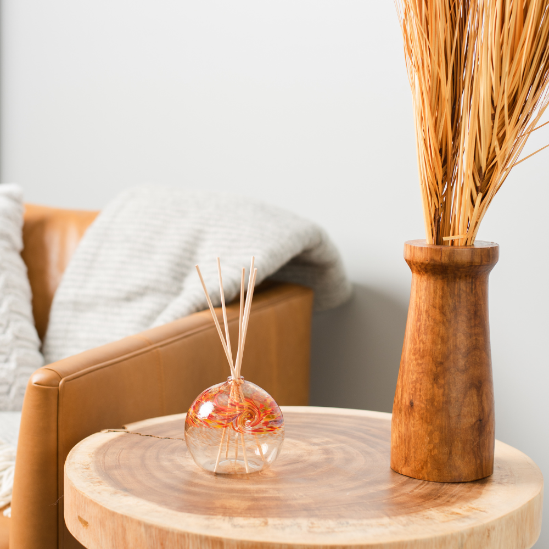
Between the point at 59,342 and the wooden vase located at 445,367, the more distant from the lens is the point at 59,342.
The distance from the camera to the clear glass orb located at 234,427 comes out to 112.6 cm.
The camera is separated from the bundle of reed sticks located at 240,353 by 116.0 cm.
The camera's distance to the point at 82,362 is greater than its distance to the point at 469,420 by 20.3 cm.
